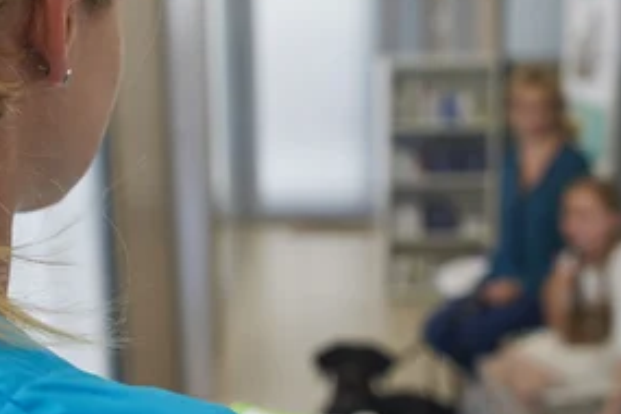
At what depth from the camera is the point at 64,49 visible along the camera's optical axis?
586 millimetres

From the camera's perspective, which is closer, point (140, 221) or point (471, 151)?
point (140, 221)

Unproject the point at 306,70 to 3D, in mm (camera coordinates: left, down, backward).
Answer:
(40, -1110, -8301)

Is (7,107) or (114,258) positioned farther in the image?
(114,258)

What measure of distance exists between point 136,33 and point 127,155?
0.25 meters

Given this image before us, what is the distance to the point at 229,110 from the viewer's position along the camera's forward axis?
7919mm

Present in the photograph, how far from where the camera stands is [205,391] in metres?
3.48

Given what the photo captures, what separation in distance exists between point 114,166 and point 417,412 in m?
1.05

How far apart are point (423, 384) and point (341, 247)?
3.34 meters

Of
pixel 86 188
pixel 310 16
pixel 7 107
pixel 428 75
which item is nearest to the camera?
pixel 7 107

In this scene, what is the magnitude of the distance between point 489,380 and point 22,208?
1.94 meters

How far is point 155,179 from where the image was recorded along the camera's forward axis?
2.39 metres

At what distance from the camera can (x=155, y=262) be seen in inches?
93.7

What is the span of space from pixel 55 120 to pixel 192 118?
9.73ft

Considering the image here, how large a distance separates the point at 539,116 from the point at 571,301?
0.80m

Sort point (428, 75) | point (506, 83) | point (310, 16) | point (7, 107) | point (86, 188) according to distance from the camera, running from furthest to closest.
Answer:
point (310, 16) > point (428, 75) > point (506, 83) > point (86, 188) > point (7, 107)

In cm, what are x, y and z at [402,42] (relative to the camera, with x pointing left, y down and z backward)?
(-73, -132, -820)

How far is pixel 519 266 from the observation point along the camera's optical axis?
3.49 metres

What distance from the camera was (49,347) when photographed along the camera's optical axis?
0.59 meters

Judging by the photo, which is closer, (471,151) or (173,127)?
(173,127)

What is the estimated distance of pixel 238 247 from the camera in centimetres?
741

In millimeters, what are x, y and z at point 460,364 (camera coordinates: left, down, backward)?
(-510, 538, -3414)

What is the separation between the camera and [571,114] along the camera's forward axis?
4.15 meters
